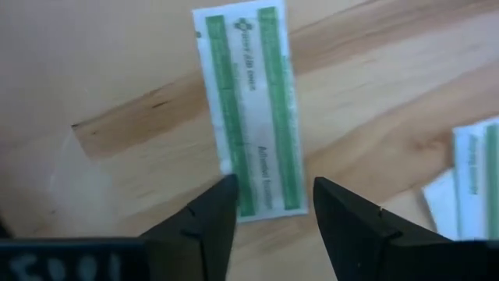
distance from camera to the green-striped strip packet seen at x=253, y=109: 0.104 m
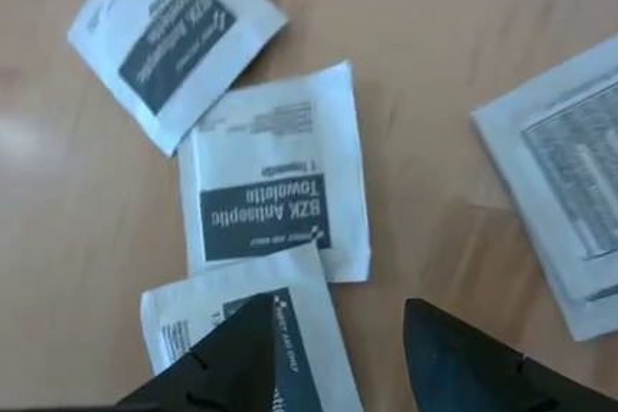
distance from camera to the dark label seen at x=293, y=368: 0.125 m
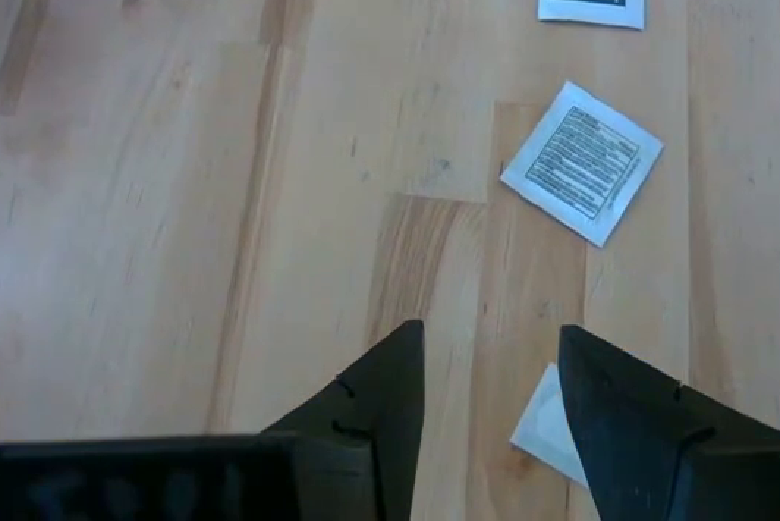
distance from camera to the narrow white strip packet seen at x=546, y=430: 0.183 m
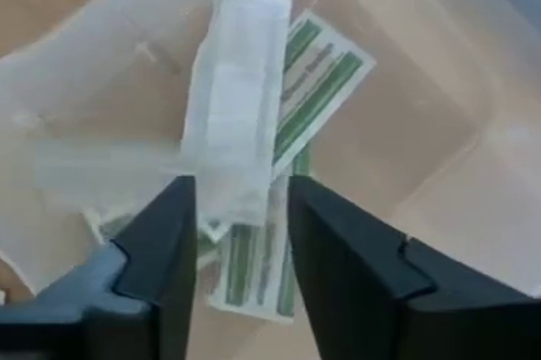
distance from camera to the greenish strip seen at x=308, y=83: 0.188 m
